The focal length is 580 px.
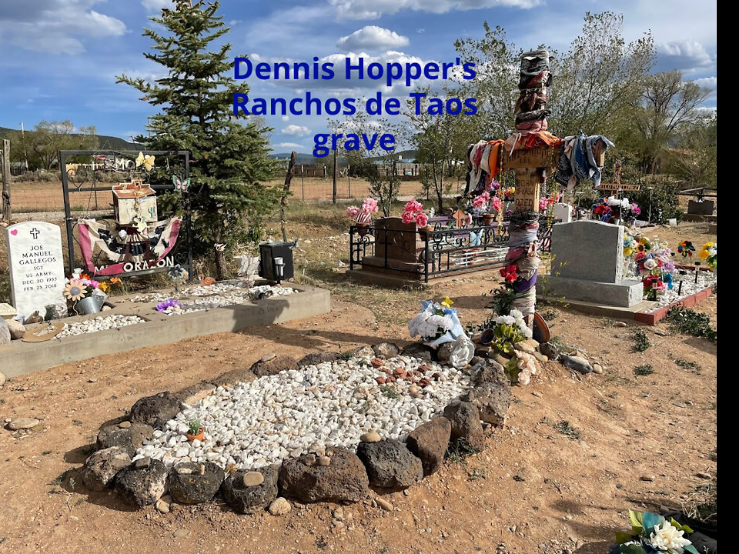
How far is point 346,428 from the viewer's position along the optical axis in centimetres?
455

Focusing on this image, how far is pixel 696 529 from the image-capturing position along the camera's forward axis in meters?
3.30

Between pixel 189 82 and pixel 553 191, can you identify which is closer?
pixel 189 82

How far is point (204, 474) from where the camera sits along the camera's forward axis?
3769 millimetres

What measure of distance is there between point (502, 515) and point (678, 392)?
3.38m

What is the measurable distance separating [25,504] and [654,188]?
24.8 metres

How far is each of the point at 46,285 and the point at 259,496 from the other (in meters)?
5.87

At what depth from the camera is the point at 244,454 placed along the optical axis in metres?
4.14

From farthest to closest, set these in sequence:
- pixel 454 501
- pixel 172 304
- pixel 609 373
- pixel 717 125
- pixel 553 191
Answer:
pixel 553 191 > pixel 172 304 > pixel 609 373 > pixel 454 501 > pixel 717 125

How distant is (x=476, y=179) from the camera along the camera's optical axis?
7.19 m

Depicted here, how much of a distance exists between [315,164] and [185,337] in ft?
167

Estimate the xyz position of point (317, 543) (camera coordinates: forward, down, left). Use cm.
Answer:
(350, 162, 32)

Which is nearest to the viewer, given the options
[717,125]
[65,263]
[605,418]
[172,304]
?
[717,125]

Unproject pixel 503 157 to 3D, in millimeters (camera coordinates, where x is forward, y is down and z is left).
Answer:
(6887, -1411, -1581)

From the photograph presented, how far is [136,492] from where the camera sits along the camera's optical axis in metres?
3.70

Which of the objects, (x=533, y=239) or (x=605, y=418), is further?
(x=533, y=239)

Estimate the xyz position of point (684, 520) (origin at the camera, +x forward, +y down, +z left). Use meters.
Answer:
(3.50, 1.44, -1.87)

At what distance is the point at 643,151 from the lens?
40.1m

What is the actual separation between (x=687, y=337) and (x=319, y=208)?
18316 millimetres

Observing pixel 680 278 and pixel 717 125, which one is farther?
pixel 680 278

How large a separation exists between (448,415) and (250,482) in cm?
170

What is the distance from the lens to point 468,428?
4565mm

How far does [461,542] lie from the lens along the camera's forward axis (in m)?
3.60
